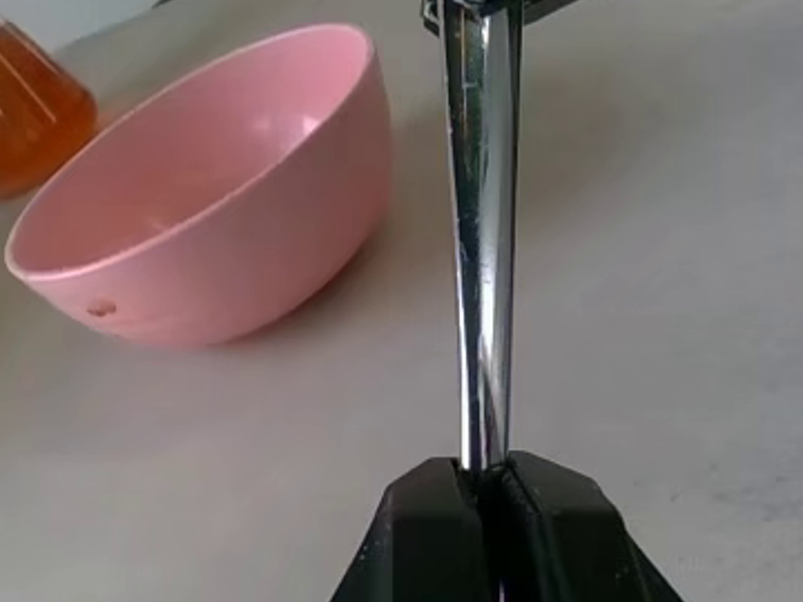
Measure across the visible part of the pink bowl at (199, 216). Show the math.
True size ≈ 11.1 cm
Edge pixels: (57, 306), (386, 101)
Size in the image = √((386 − 57)² + (306 − 101)²) = 388 px
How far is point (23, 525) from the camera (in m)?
0.252
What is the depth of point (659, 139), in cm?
24.0
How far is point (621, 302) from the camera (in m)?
0.202
